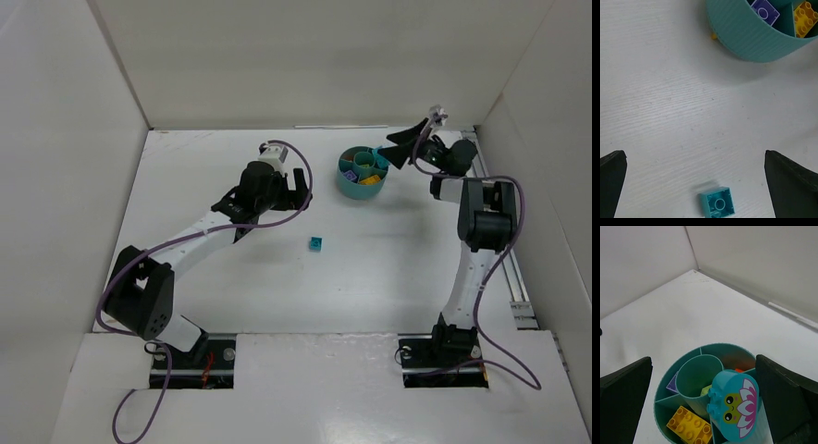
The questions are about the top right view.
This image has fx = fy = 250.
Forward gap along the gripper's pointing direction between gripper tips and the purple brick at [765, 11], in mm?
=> Approximately 191 mm.
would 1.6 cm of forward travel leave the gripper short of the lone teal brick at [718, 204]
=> Yes.
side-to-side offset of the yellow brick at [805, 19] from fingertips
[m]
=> Right: 0.134 m.
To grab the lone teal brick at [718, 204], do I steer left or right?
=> Right.
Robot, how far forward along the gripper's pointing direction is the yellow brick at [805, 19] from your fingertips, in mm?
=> Approximately 216 mm.
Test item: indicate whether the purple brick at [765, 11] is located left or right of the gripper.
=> Right.
